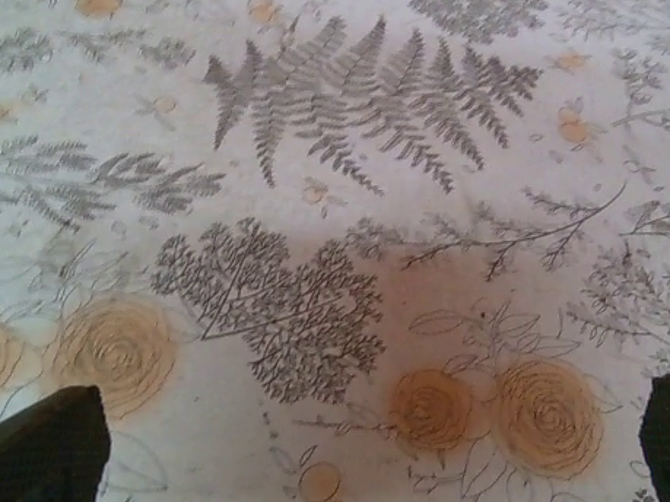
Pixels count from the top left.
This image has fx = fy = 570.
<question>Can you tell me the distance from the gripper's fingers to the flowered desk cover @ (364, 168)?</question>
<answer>That's about 14.5 centimeters.</answer>
